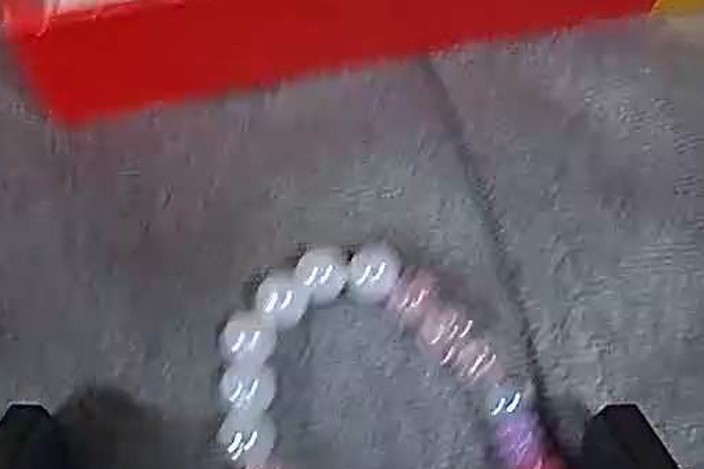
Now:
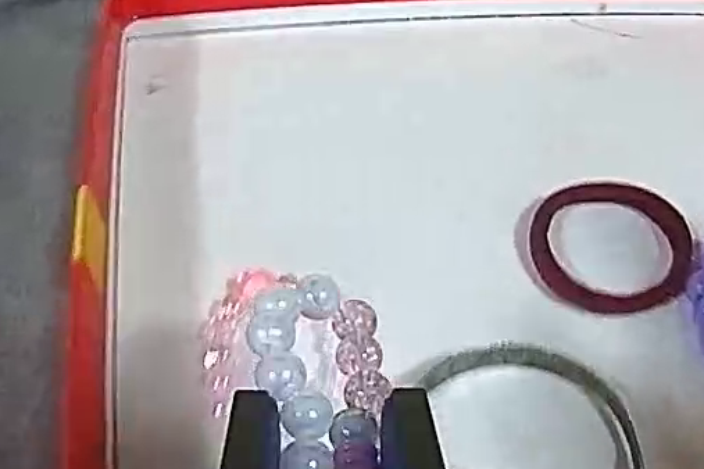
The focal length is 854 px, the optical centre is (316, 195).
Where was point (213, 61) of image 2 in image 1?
out of view
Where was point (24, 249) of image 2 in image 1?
out of view
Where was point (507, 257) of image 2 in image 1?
out of view
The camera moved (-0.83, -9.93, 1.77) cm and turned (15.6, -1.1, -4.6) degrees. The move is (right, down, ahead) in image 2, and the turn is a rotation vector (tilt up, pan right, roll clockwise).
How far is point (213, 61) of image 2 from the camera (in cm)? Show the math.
In image 1: out of view, so can't triangulate
Depth: about 30.4 cm
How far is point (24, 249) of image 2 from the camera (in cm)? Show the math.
In image 1: out of view, so can't triangulate
Depth: about 24.4 cm
